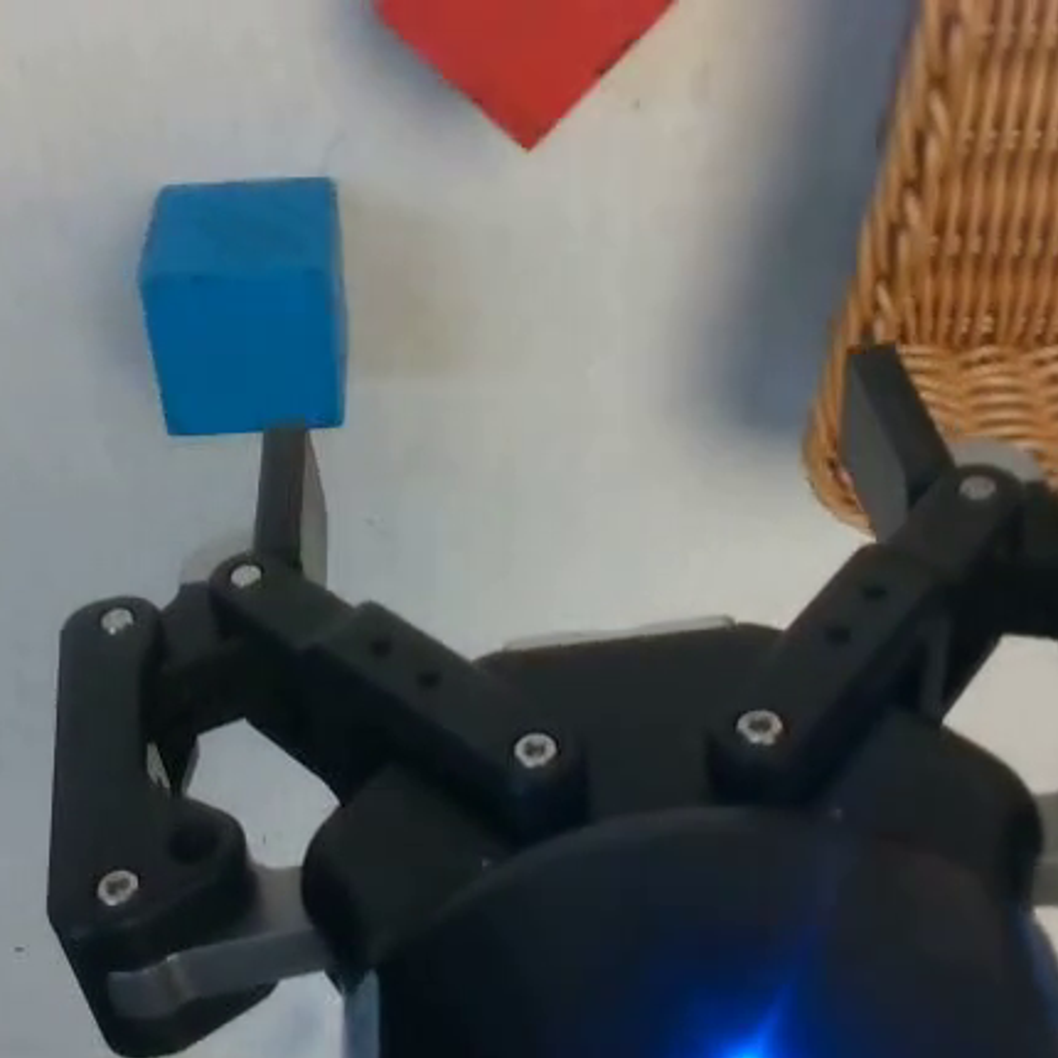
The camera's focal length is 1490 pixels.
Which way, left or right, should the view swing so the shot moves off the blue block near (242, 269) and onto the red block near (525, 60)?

right

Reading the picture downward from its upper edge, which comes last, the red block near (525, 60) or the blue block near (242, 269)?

the blue block

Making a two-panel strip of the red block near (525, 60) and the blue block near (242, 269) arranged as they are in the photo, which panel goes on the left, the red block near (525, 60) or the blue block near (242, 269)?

the blue block

